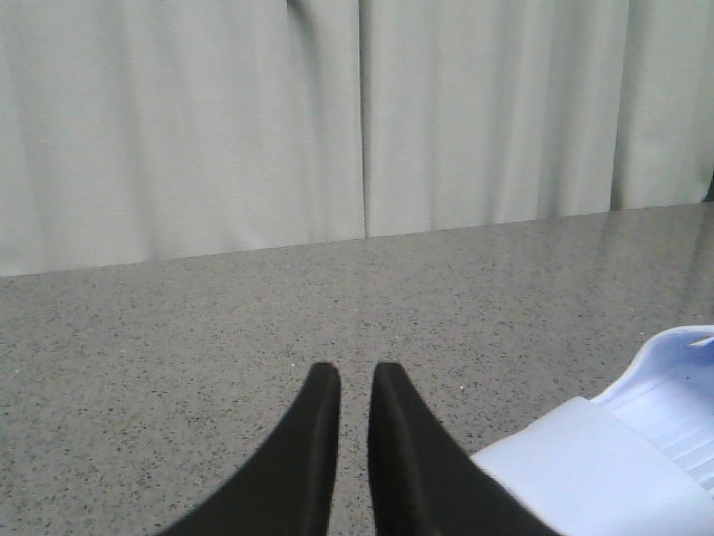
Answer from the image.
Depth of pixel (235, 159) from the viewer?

61.5 centimetres

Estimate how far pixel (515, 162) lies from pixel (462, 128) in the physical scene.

8.6 centimetres

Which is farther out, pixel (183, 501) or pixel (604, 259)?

Pixel (604, 259)

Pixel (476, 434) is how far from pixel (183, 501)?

18.0 centimetres

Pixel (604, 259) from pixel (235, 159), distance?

43.7 centimetres

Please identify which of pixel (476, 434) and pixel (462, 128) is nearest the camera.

Pixel (476, 434)

